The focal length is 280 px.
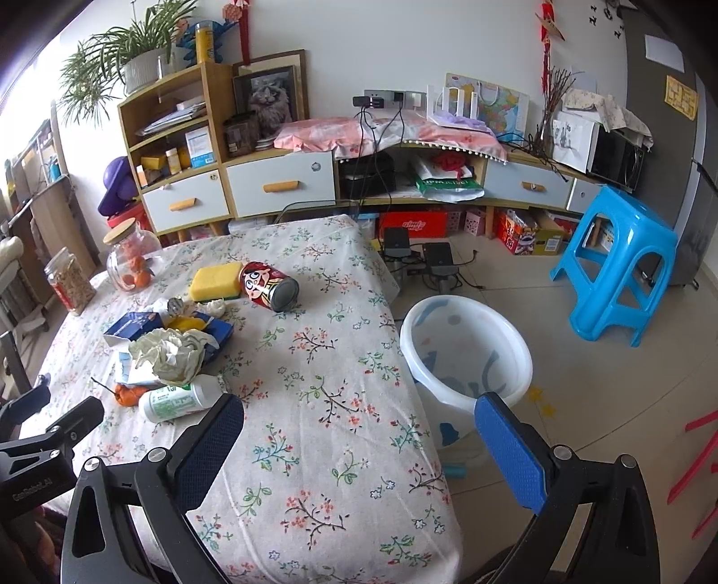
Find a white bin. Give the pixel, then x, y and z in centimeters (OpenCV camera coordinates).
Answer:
(466, 351), at (17.9, 5.9, 44.0)

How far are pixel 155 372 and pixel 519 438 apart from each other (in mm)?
279

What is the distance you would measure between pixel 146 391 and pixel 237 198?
2.609 feet

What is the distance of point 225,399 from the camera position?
3.82 inches

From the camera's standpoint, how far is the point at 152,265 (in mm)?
472

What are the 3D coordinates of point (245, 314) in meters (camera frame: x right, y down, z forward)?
(-0.164, -0.002, 0.371)

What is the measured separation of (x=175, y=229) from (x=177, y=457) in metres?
1.150

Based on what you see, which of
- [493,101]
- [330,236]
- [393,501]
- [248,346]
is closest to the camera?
[393,501]

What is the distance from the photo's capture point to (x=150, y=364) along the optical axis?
0.217m

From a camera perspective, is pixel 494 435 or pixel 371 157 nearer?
pixel 494 435

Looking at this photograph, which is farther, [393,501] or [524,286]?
[524,286]

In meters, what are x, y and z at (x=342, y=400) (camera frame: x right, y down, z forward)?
(-0.019, 0.087, 0.274)

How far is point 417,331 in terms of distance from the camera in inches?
15.35

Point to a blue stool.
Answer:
(619, 256)

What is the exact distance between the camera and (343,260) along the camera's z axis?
0.450m

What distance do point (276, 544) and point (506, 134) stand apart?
147.8 centimetres

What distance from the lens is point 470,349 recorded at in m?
0.434

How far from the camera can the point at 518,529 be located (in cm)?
37.1

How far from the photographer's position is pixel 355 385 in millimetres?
287

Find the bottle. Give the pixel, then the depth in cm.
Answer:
(179, 399), 24.0 cm
